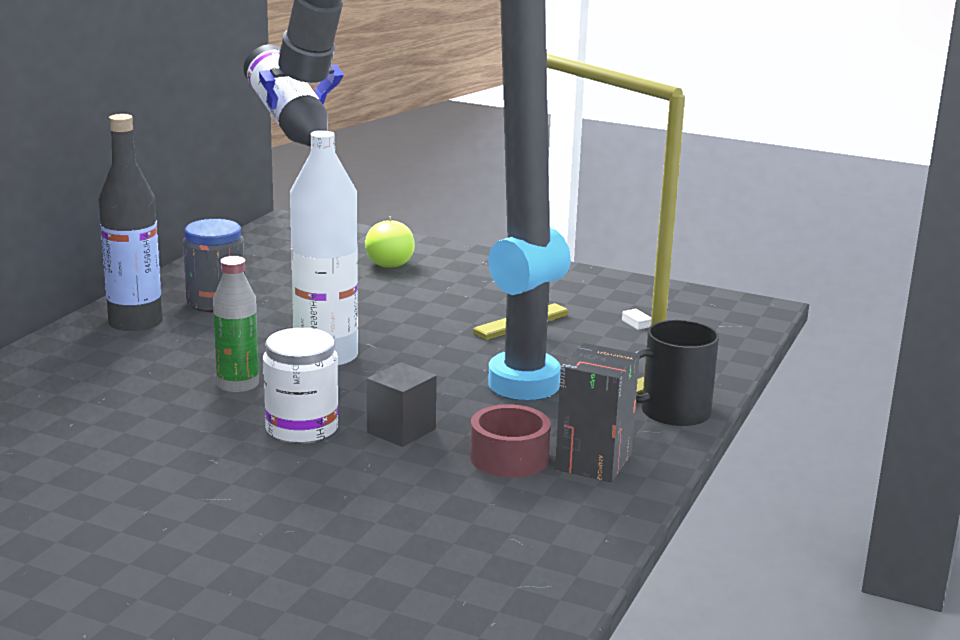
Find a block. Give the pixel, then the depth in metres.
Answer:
(401,404), 1.639 metres

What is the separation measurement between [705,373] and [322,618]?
619 mm

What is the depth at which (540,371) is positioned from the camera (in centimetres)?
178.9

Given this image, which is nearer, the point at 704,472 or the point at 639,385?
the point at 704,472

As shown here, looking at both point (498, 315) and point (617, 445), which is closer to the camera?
point (617, 445)

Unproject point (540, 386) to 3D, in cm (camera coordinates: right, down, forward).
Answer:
(7.8, 8.6, 177.8)

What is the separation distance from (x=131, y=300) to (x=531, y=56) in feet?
2.257

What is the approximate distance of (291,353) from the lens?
1.614 meters

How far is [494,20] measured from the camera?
271.11 inches

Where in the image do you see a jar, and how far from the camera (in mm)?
(207, 257), 1992 mm

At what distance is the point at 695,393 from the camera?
171.9 centimetres

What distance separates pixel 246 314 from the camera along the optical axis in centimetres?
175.3

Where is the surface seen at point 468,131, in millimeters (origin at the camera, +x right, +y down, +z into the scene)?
(-52, -850, 6219)

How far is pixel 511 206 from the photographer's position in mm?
1717

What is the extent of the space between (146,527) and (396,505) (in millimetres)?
270

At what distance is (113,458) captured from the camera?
1613 mm

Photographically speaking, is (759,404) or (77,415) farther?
(759,404)

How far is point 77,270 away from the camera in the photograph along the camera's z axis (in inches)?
79.98

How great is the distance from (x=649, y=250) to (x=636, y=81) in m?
3.112
